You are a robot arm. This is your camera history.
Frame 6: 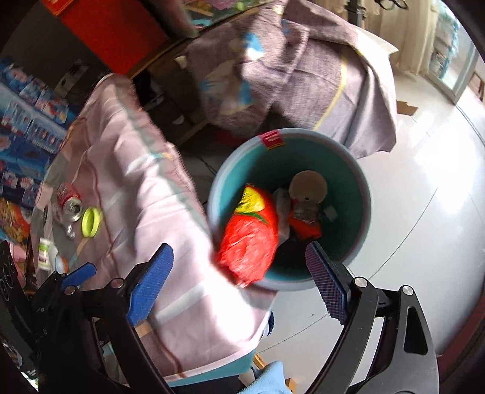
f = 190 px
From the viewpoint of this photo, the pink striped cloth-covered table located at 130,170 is 23.8 cm away.
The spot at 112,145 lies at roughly 26.5 cm from the camera.
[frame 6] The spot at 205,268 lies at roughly 19.1 cm from the camera.
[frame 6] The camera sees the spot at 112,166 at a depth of 26.9 cm.
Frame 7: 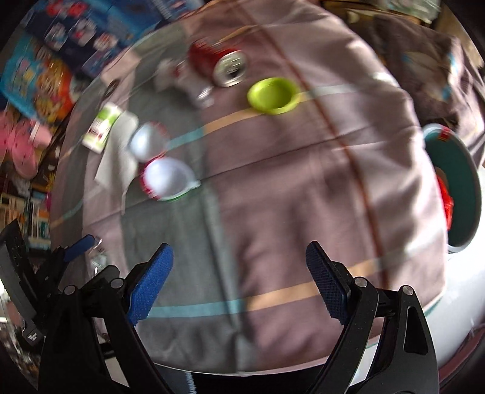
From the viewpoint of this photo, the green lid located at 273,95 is 20.2 cm away.
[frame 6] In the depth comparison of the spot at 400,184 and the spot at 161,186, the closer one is the spot at 161,186.
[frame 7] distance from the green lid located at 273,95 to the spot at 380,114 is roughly 13.4 cm
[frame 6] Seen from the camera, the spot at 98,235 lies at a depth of 25.2 cm.
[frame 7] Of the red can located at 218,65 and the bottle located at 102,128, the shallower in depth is the red can.
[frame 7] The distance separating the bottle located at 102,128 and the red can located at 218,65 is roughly 23.5 cm.
